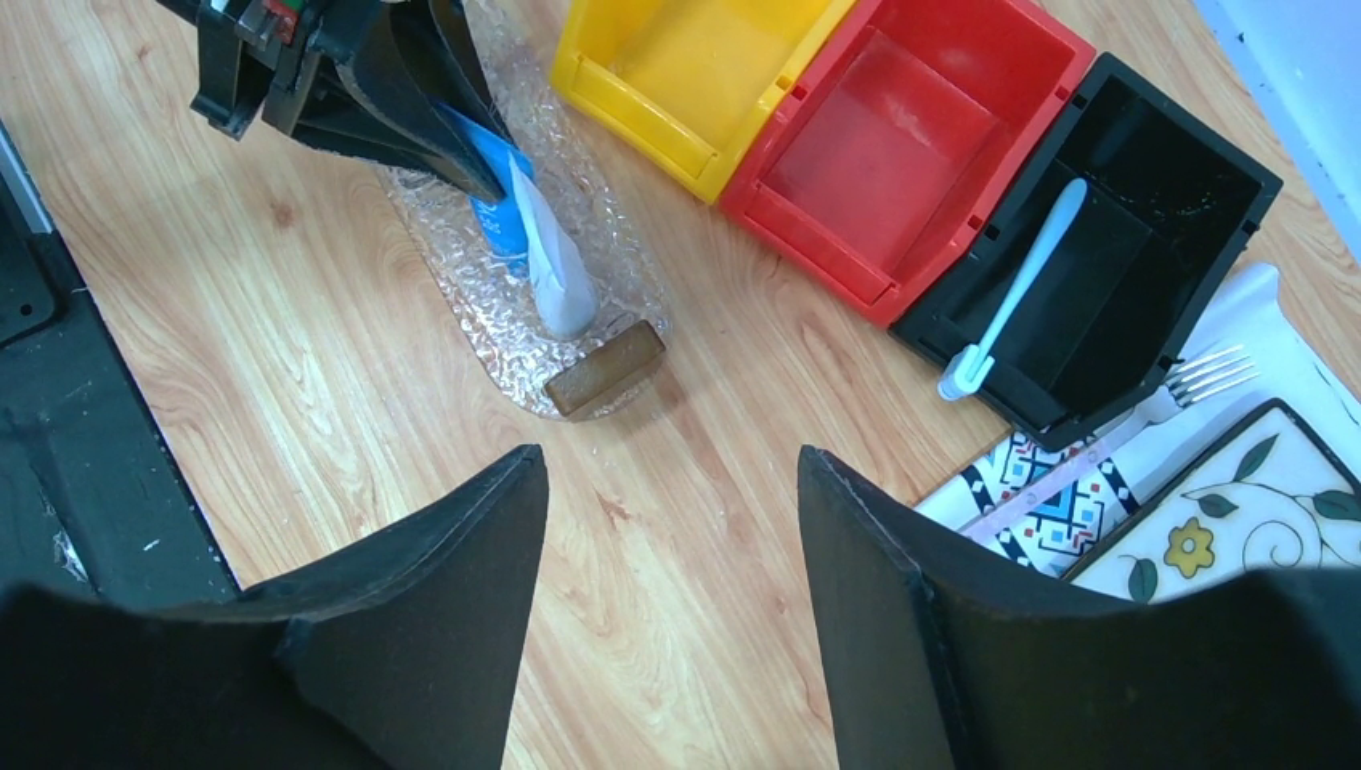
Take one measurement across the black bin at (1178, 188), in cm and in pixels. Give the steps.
Physical size ≈ 18.7 cm
Opposite edges: (990, 403), (1201, 122)
Size in pixels = √((1201 − 990)² + (403 − 122)²) = 351 px
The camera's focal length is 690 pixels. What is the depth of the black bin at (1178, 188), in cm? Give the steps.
Distance from the camera = focal length × physical size ÷ size in pixels = 690 × 18.7 ÷ 351 = 36.8 cm
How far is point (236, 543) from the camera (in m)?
0.385
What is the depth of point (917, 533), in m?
0.094
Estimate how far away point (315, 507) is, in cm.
39.0
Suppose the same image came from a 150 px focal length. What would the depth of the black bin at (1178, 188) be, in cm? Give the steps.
Distance from the camera = focal length × physical size ÷ size in pixels = 150 × 18.7 ÷ 351 = 8.0 cm
